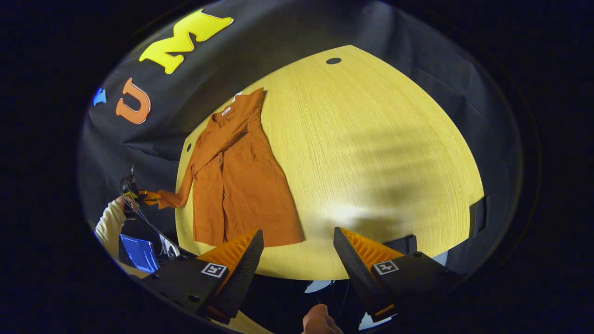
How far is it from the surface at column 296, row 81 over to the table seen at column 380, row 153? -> approx. 14.8 inches
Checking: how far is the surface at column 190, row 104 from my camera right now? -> approx. 20.1 inches
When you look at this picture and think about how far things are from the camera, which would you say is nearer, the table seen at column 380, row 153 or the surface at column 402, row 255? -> the surface at column 402, row 255
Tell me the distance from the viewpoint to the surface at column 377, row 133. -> approx. 9.4 inches
